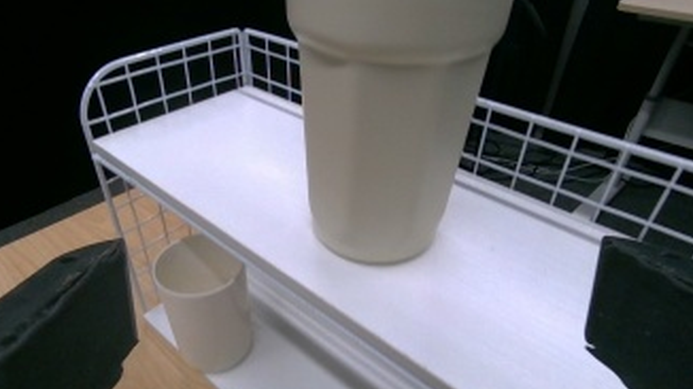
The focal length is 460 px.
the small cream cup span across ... 63 mm
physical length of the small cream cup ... 115 mm
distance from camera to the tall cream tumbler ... 183 mm
